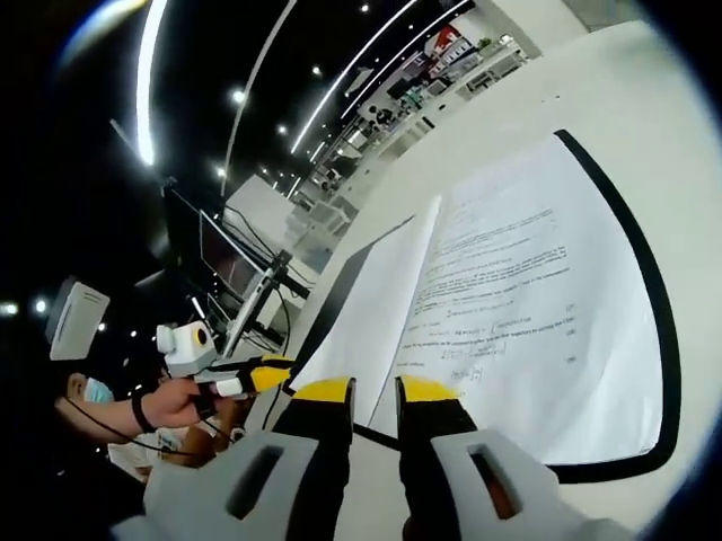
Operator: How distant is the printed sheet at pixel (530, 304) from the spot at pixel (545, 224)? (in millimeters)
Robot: About 68 mm.
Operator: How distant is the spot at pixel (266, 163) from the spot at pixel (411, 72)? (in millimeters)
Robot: About 3581 mm.
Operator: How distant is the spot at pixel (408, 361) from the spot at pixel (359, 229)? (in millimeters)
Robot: About 526 mm.
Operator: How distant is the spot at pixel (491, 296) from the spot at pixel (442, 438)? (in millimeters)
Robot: About 109 mm.
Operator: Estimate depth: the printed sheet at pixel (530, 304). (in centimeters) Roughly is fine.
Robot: About 11 cm.
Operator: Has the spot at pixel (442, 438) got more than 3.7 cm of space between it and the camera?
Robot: Yes.
